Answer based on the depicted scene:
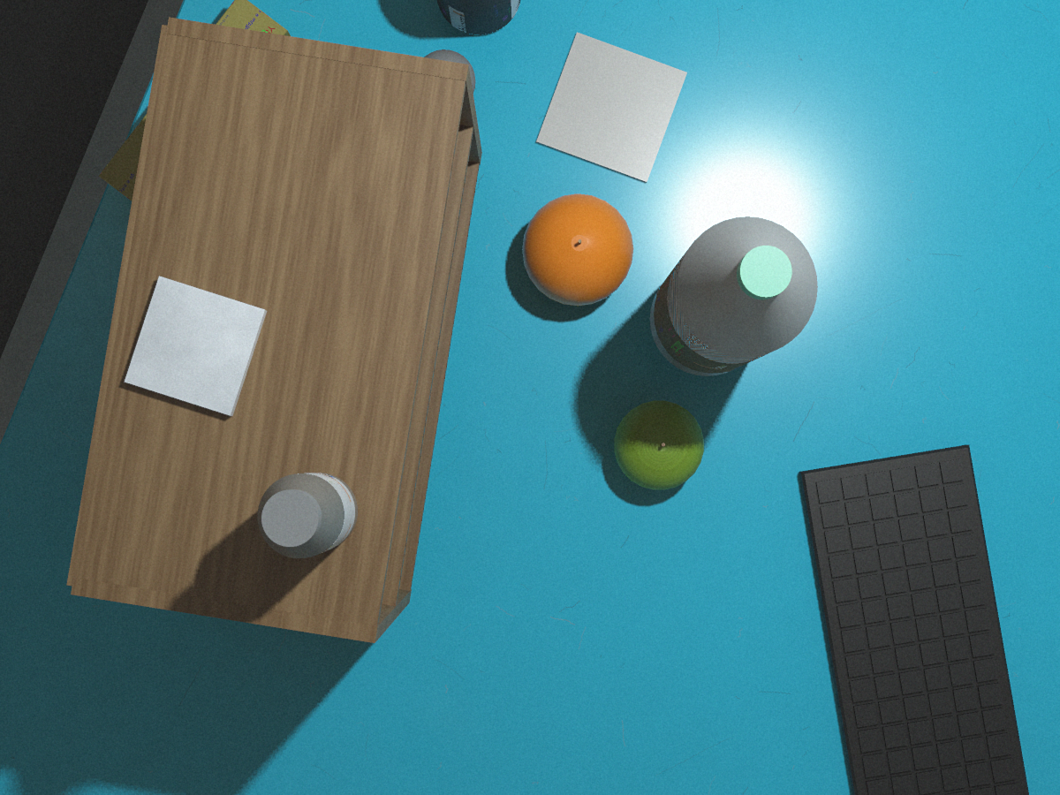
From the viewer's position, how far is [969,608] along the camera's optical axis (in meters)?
1.218

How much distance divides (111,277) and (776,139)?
0.525 m

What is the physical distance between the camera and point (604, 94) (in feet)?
4.082

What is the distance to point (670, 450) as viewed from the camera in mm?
1175

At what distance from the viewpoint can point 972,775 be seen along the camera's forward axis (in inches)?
47.64

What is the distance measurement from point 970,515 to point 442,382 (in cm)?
41.3

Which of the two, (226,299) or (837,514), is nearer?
(226,299)

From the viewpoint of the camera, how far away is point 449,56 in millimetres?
1207

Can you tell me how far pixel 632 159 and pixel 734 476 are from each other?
257 millimetres

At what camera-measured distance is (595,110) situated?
1.244m

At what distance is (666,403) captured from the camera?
3.921 feet

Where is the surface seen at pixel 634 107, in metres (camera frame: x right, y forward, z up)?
(0.081, 1.244, 0.224)

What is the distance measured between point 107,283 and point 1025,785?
0.797 metres

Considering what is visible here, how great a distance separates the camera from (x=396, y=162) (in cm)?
96.9

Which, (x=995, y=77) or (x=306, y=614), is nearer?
(x=306, y=614)

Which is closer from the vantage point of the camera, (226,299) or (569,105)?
(226,299)

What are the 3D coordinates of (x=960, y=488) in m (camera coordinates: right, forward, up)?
(0.326, 1.219, -0.069)
